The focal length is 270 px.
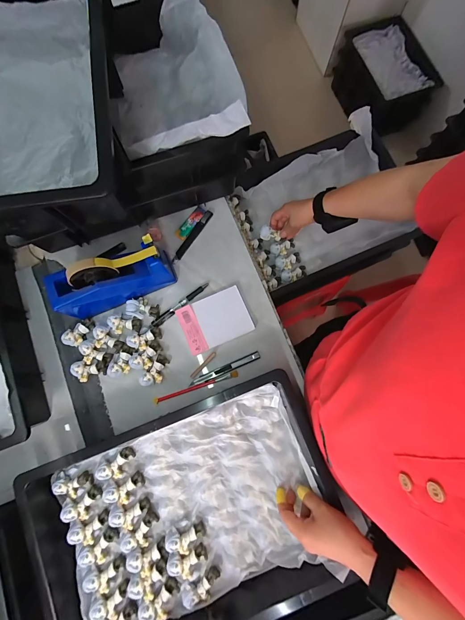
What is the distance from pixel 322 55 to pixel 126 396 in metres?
1.507

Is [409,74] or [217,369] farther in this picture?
[409,74]

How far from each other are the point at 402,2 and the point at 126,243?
49.76 inches

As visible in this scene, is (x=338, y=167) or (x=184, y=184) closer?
(x=184, y=184)

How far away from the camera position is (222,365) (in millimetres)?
515

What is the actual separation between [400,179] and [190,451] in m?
0.510

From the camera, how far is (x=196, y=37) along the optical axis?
466 millimetres

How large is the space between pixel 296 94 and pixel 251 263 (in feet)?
3.812

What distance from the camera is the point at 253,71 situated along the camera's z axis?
1230mm

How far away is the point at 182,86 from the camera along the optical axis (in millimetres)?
495

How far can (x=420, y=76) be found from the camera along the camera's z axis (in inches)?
38.96

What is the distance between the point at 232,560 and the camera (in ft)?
1.438

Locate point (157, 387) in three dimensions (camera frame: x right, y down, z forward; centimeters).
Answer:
(-14.1, 14.6, 51.0)

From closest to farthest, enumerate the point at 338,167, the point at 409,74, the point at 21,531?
the point at 21,531
the point at 338,167
the point at 409,74

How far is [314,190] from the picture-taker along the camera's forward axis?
0.709m

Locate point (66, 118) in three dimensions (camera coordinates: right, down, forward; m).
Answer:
(-0.251, -0.289, 0.412)

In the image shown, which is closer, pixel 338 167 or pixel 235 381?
pixel 235 381

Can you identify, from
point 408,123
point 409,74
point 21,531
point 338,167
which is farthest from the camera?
point 408,123

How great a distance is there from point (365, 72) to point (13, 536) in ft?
5.157

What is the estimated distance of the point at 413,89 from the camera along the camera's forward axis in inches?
39.96

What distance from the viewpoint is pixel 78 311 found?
0.505 m

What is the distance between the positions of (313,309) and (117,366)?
822mm

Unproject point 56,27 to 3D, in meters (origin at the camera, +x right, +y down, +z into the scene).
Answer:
(-0.285, -0.457, 0.441)
